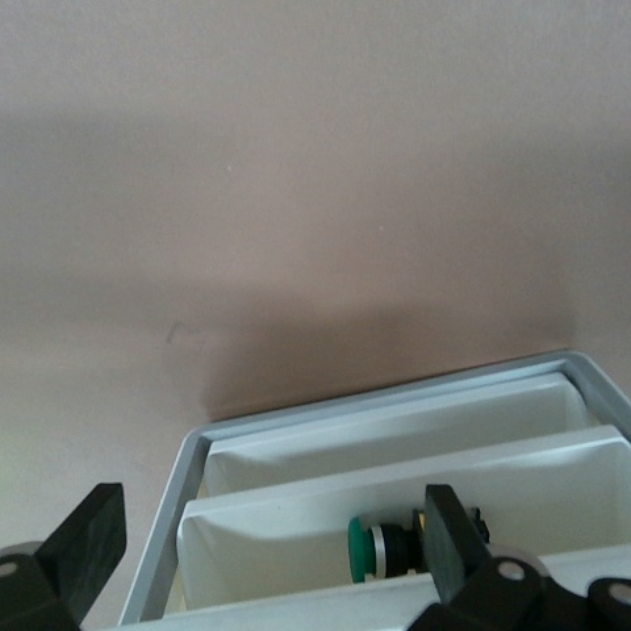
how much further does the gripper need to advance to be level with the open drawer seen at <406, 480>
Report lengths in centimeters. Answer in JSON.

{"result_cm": 11.8}

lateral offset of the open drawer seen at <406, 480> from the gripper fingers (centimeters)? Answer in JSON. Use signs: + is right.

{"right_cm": 6.6}

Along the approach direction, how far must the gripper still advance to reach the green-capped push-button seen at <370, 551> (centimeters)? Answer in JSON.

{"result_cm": 11.3}

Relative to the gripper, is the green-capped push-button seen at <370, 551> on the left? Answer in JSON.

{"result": false}

